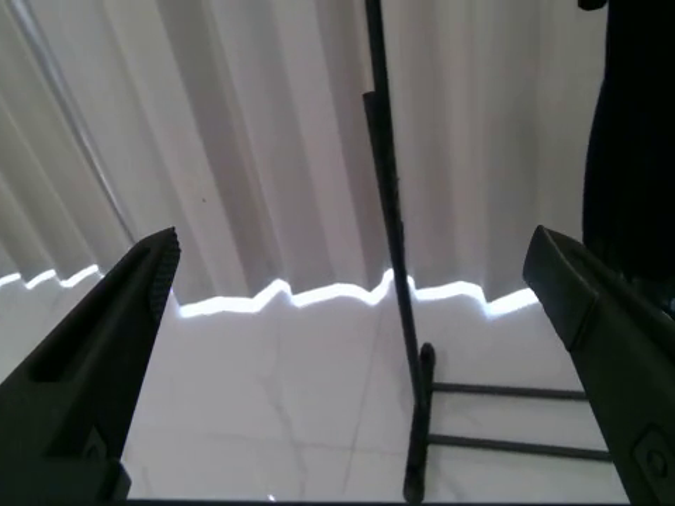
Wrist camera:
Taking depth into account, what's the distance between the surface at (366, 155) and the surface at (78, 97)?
778 mm
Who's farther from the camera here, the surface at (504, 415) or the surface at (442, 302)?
The surface at (442, 302)
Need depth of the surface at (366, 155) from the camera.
1153 mm
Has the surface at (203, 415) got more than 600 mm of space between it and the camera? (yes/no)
Yes
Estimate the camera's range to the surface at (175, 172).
1268 mm
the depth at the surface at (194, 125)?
1165 mm
